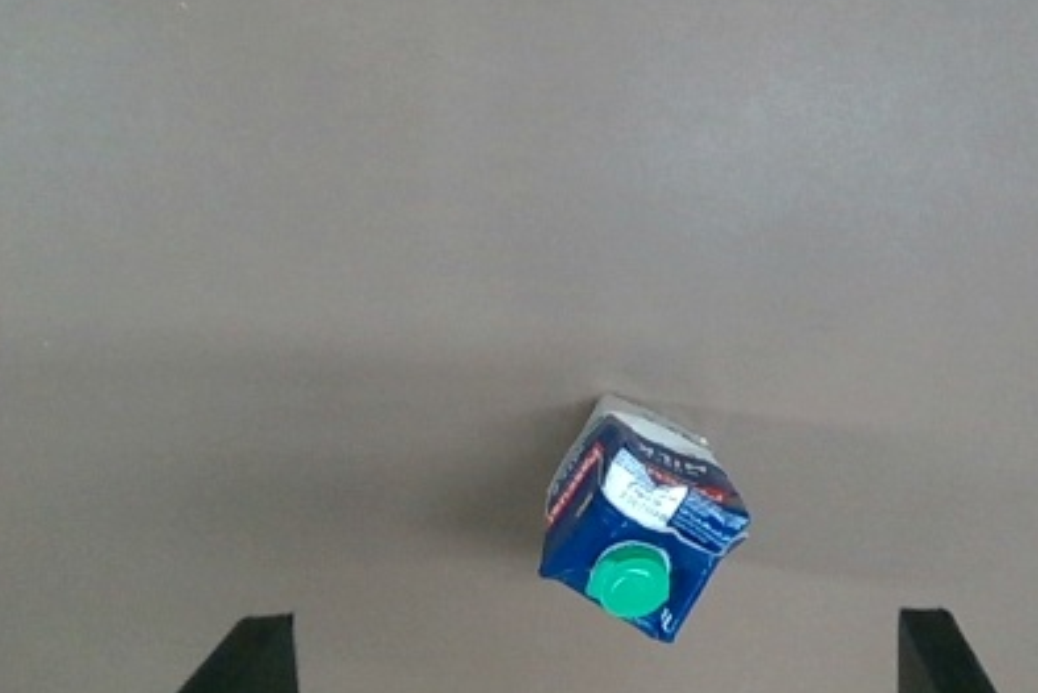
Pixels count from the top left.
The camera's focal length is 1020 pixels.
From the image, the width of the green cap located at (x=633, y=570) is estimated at 32 millimeters.
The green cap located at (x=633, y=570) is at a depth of 421 millimeters.
